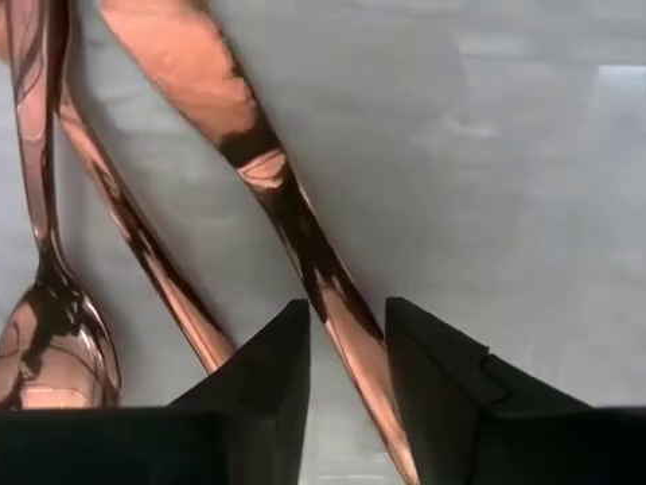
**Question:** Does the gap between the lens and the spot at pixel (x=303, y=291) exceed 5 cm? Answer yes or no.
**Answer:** Yes

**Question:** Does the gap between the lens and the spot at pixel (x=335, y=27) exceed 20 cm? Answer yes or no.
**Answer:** No

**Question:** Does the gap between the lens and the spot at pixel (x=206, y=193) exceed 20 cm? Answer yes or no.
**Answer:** No

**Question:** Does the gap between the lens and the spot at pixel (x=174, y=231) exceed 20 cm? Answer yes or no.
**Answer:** No

